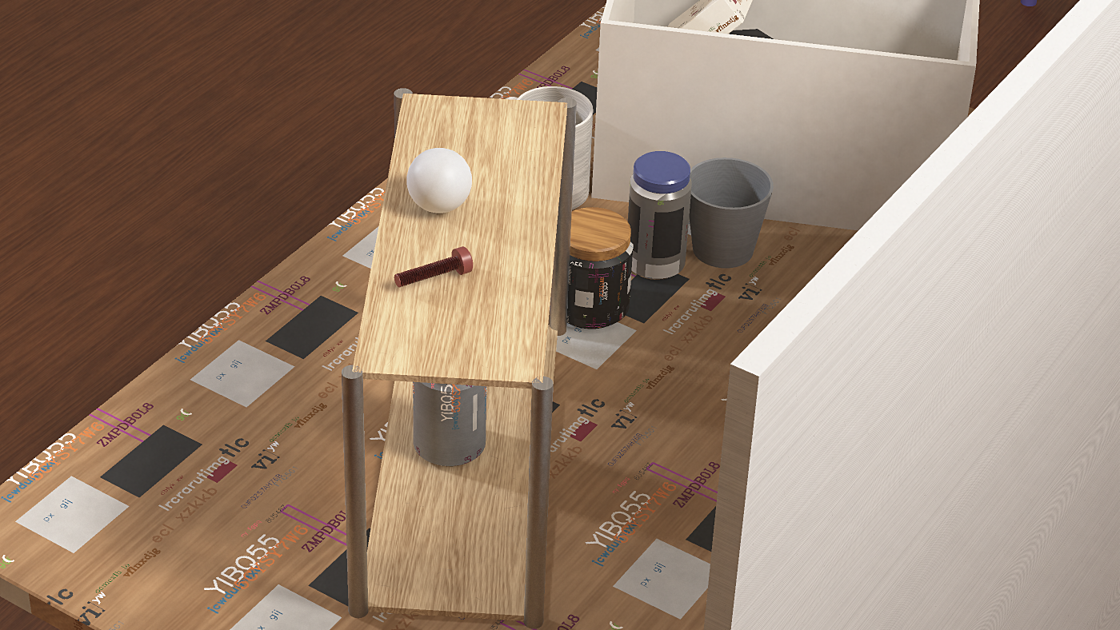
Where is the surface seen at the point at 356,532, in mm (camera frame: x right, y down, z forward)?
(-172, 184, 2055)

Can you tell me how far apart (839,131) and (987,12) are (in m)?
1.841

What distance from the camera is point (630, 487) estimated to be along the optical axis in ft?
7.419

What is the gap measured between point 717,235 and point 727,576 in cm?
94.3

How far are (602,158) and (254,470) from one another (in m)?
0.552

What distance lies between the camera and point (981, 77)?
4.097 meters

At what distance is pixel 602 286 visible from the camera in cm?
240.0

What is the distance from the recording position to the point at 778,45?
8.066ft

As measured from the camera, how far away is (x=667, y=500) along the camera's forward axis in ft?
7.381

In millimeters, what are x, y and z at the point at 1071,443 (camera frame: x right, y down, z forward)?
(477, 120, 2273)

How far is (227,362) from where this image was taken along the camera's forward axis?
2.381 meters

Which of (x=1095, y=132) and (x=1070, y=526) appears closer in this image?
(x=1095, y=132)

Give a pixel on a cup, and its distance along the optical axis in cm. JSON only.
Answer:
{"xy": [727, 209], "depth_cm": 246.2}

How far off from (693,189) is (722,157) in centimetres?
4.6

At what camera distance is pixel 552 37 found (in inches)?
163.35

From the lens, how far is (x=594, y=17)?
289.6cm

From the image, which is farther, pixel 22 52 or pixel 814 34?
pixel 22 52

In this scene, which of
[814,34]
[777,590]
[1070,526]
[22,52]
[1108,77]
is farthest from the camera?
[22,52]
